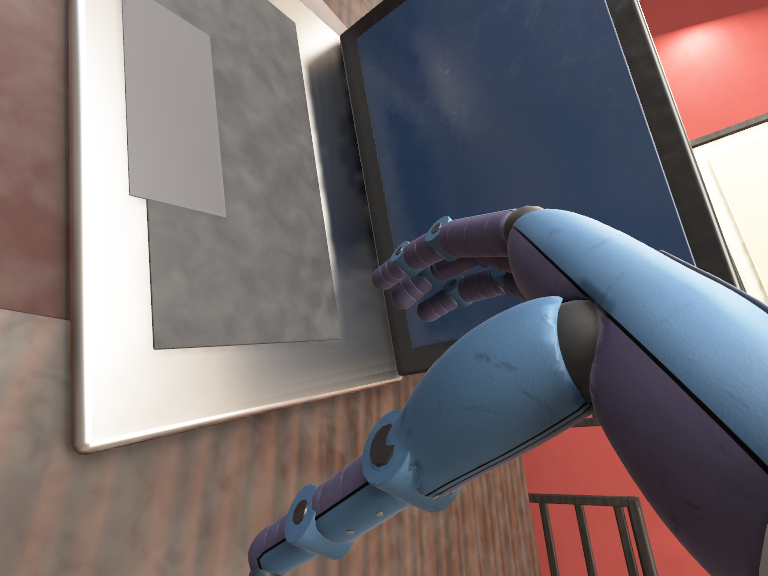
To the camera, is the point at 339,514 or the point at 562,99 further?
the point at 562,99

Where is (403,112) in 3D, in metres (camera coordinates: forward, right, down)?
(0.715, 0.036, -0.321)

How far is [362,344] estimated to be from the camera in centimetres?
63.3

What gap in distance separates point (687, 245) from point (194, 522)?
0.621m

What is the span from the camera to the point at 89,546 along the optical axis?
318 millimetres

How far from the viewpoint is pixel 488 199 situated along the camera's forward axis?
0.610m

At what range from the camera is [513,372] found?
8.2cm

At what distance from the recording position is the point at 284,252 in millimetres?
540

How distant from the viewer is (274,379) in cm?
47.7

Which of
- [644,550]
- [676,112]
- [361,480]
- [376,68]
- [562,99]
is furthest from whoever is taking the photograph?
[644,550]

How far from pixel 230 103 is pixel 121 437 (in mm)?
425

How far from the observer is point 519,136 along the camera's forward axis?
58.9cm

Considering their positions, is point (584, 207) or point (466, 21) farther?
point (466, 21)

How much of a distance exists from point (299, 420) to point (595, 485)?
244.6 cm

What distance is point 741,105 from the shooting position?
238.2 cm

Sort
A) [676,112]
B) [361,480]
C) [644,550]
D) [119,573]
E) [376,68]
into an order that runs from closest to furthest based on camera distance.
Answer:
[361,480] → [119,573] → [676,112] → [376,68] → [644,550]

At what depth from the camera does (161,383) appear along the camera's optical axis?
371 millimetres

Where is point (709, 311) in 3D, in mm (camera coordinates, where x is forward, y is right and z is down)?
(66, 55, 4)

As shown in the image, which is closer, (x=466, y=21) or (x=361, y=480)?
(x=361, y=480)

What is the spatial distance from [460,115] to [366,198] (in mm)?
225

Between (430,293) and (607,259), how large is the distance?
57.1 centimetres

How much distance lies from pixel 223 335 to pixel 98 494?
0.172 metres

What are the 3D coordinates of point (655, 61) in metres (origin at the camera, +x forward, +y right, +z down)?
(0.498, 0.346, -0.288)
